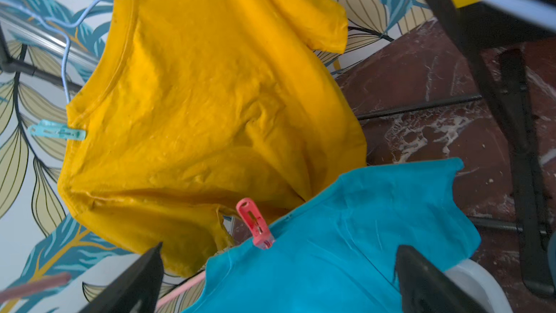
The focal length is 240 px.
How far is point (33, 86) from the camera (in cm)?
64.3
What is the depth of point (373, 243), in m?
0.229
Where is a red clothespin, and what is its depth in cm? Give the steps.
Pixel: (246, 208)
Edge pixels: (242, 199), (267, 248)
Span in the image = √((267 - 242)² + (248 - 199)²) = 55 px
True span ≈ 4.3 cm
Distance from the camera = focal length · true span / span in the image = 240 · 4.3 / 55 = 18.8 cm
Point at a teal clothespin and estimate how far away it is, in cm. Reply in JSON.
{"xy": [51, 129], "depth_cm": 30.5}
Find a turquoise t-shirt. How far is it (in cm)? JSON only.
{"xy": [318, 286], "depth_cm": 22.4}
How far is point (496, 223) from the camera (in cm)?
31.3
